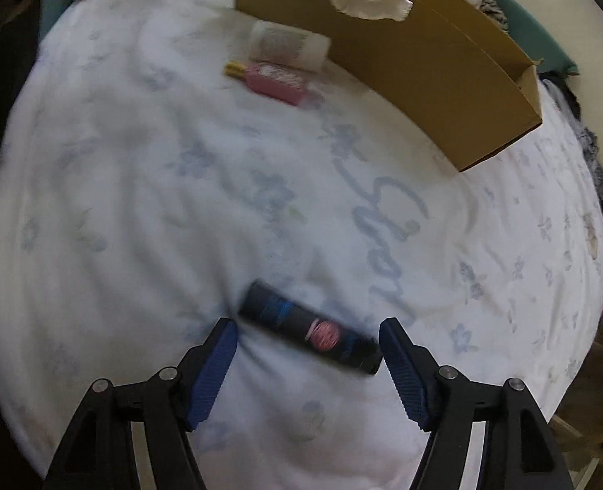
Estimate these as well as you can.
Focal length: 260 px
The camera sees point (98, 281) at a depth of 9.2 centimeters.
The 3D distance between the dark tube @ (310, 329) and the bedsheet @ (140, 227) comes to 9.4 centimeters.
In this image, the depth of point (415, 447) is roughly 11.4 centimeters.
The distance from the camera to the dark tube @ (310, 329) comes out to 10.9 centimeters.
The depth at the bedsheet @ (140, 227) is 10.6 centimeters.
From where the picture was taken, point (514, 208) is about 18.4 centimeters away.
The 3D distance between point (395, 290) and point (415, 447) comes to 11.0 centimeters.
